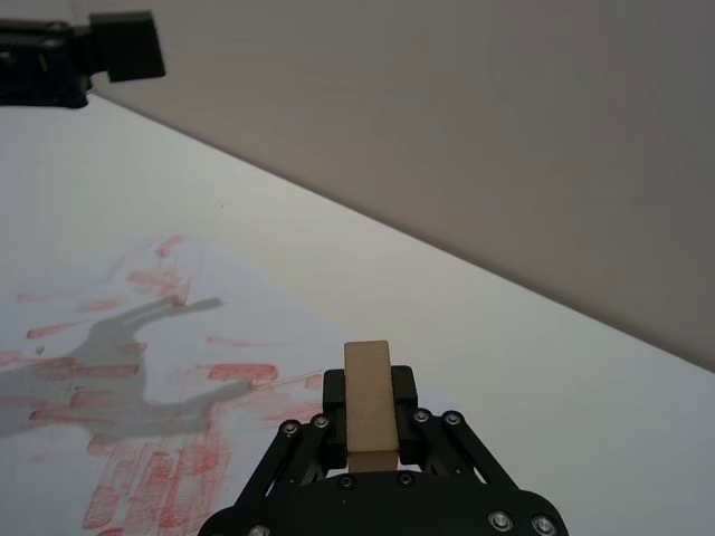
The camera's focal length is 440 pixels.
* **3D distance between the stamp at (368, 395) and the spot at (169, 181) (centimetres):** 41.5
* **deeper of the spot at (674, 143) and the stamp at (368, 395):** spot at (674, 143)
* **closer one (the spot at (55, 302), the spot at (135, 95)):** spot at (55, 302)
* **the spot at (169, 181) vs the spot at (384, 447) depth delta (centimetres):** 34.1
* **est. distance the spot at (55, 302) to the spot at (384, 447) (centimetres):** 28.4
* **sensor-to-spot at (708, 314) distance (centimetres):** 29.9
